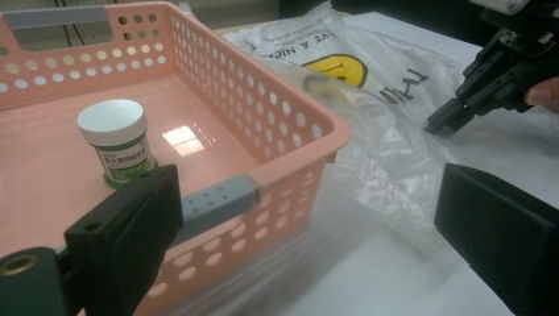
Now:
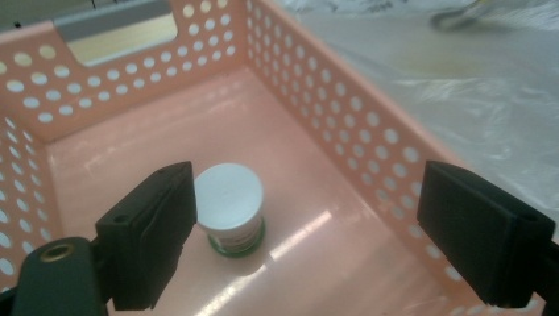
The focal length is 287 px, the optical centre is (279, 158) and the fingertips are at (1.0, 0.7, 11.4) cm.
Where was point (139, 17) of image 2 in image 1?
[78, 18]
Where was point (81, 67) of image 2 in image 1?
[21, 51]
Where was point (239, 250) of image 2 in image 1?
[124, 178]
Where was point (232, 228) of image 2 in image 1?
[109, 131]
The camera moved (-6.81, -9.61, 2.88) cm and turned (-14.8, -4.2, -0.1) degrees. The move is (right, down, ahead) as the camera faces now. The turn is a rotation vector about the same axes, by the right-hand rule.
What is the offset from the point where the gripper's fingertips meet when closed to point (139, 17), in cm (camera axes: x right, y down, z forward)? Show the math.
Same point in image 1: (78, 18)
Lens distortion: small
Without the rotation = (78, 18) rotated by (14.8, 4.2, 0.1) degrees = (76, -79)
Parallax in y = -79 - 17 = -96 px
Pixels from centre = -79 - 158 = -237 px
Depth = (focal length * move down - pixels from centre * move ahead) / parallax = (287 * (-9.61) - (-237) * 2.88) / (-96) = (-2758.07 - (-682.56)) / (-96) = -2075.51 / (-96) = 21.6 cm
Right of the camera: about -10.7 cm
Down from the camera: about -10.8 cm
From the fingertips = (right, down, depth) - fingertips = (-10.7, -10.8, 21.6) - (1.0, 0.7, 11.4) = (-11.7, -11.5, 10.2) cm
Between the fingers? no
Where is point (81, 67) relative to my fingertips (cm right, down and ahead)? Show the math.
Same point in image 1: (21, 51)
Lens distortion: small
Without the rotation = (21, 51) rotated by (14.8, 4.2, 0.1) degrees = (25, -34)
Parallax in y = -34 - 67 = -101 px
Pixels from centre = -34 - 158 = -192 px
Depth = (focal length * move down - pixels from centre * move ahead) / parallax = (287 * (-9.61) - (-192) * 2.88) / (-101) = (-2758.07 - (-552.96)) / (-101) = -2205.11 / (-101) = 21.8 cm
Right of the camera: about -15.2 cm
Down from the camera: about -7.0 cm
From the fingertips = (right, down, depth) - fingertips = (-15.2, -7.0, 21.8) - (1.0, 0.7, 11.4) = (-16.2, -7.7, 10.4) cm
Between the fingers? no
